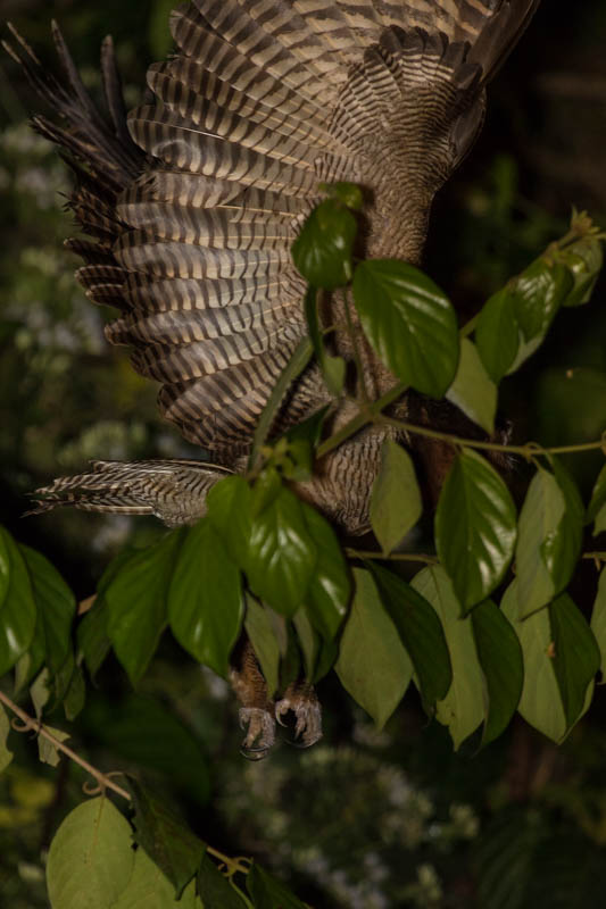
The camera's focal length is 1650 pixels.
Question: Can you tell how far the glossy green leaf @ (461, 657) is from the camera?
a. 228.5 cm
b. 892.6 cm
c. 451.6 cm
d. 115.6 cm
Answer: d

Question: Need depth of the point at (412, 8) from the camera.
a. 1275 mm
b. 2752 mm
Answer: a

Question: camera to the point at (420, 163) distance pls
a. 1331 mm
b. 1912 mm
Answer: a

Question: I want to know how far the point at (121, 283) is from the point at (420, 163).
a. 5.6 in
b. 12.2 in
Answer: b

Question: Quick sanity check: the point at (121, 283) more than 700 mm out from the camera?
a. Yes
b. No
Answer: a

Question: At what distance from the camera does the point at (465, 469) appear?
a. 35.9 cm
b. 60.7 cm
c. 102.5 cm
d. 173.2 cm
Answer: c

